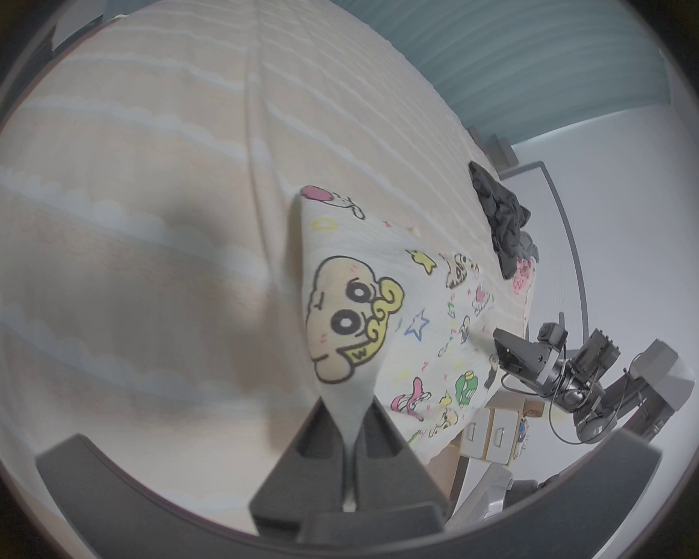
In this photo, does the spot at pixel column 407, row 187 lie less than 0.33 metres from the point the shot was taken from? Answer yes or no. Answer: yes
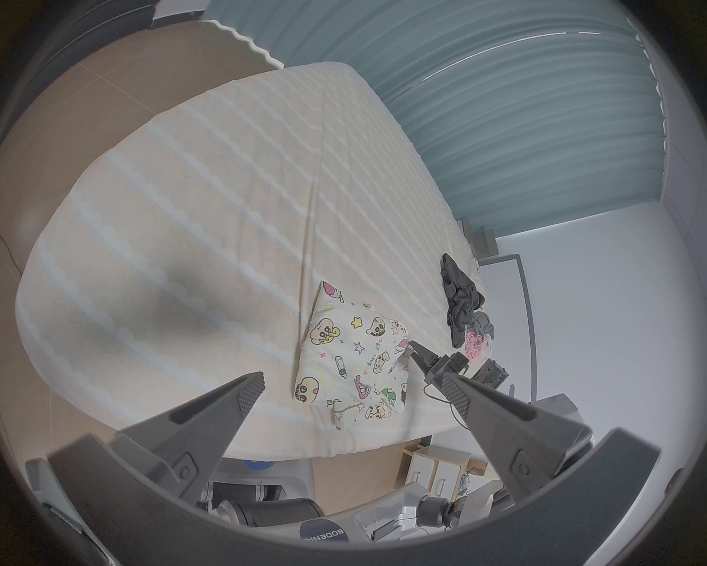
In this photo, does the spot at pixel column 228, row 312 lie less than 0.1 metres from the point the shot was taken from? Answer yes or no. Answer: no
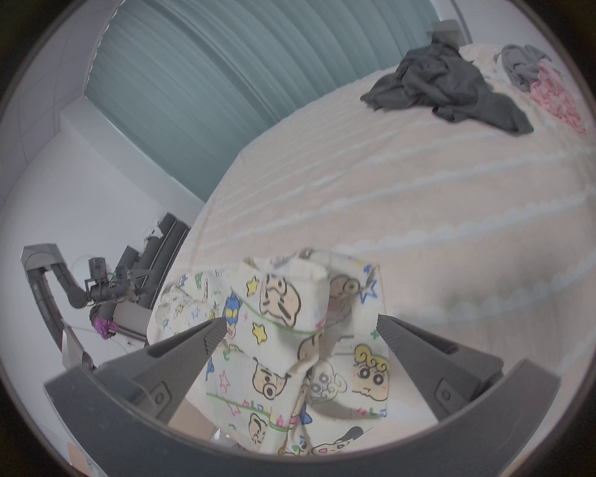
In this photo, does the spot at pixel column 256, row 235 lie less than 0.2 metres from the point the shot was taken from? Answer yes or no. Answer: no
